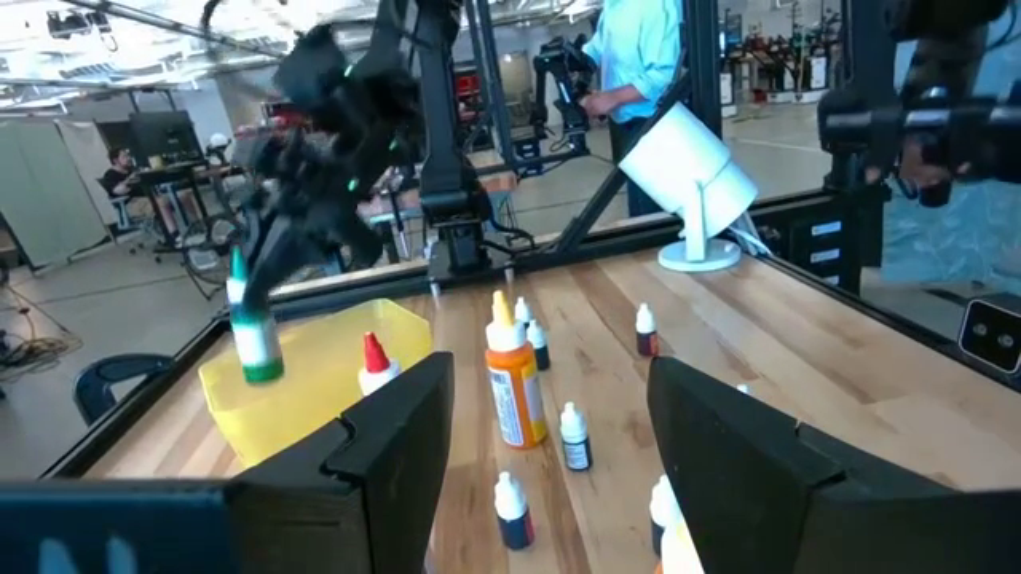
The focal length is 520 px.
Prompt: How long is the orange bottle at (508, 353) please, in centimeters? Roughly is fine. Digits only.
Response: 12

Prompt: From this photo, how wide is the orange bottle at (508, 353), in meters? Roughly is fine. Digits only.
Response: 0.03

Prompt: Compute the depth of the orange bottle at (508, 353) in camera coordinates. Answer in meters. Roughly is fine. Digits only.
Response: 0.36

